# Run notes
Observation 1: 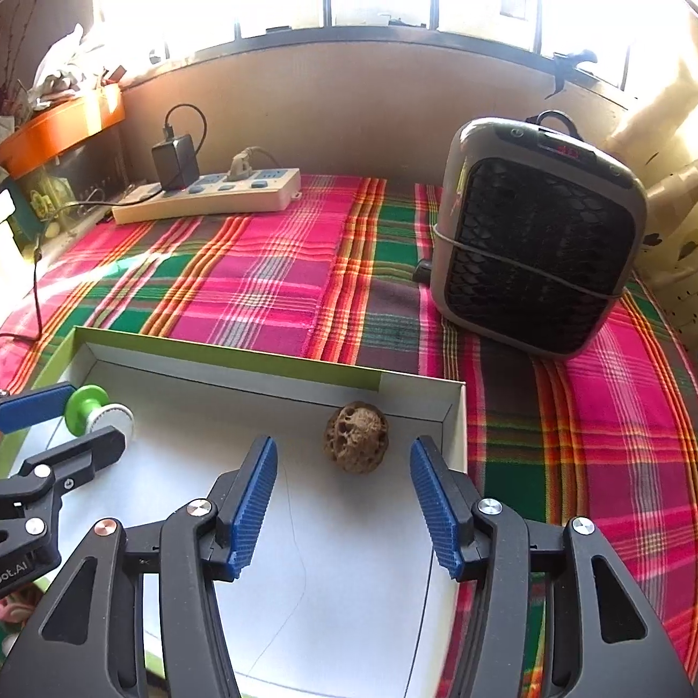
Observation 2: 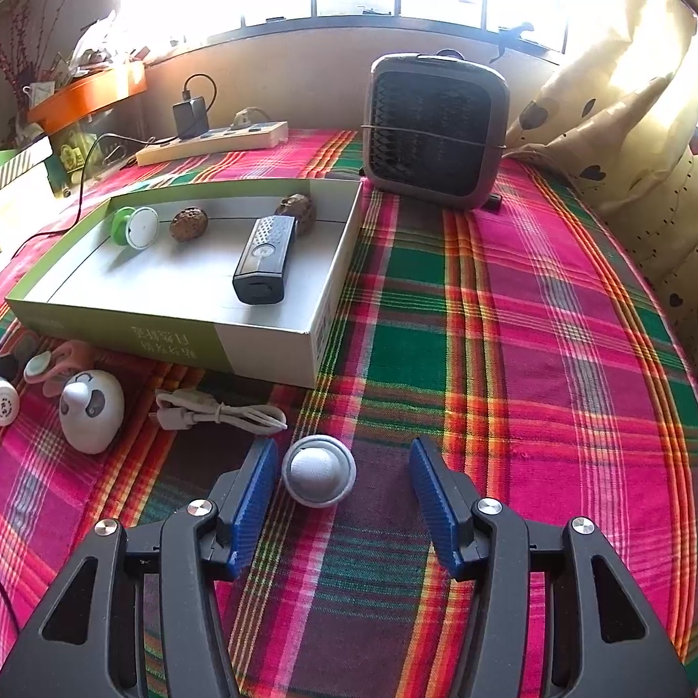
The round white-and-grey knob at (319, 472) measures 2.5cm across.
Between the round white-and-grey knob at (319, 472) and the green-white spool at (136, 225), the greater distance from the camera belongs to the green-white spool.
